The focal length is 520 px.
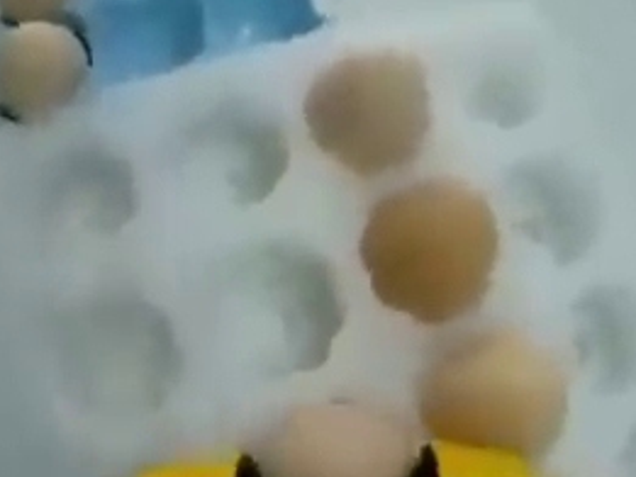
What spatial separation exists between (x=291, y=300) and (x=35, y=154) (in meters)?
0.09

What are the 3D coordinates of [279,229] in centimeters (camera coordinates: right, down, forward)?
(-1.0, -0.2, 13.8)

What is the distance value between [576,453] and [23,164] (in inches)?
7.54

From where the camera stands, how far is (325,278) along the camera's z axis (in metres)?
0.13

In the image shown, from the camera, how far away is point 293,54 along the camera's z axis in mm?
150

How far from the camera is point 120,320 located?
131 millimetres

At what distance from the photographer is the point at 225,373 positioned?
0.423 ft

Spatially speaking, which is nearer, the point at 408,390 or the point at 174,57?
the point at 408,390

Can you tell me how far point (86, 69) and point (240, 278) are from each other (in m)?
0.08

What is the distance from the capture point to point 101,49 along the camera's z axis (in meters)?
0.14

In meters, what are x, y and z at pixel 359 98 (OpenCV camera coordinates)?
(0.011, -0.039, 0.137)

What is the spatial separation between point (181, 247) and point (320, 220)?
0.04m

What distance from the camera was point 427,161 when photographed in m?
0.14

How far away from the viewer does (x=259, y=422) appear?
125 mm

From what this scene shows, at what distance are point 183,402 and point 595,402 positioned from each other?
0.12m

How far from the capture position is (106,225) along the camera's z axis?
13.5 cm

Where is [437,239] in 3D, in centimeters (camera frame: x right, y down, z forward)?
(3.0, 0.0, 12.7)

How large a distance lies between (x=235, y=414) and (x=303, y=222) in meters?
0.05

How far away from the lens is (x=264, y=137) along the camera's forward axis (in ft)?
0.47
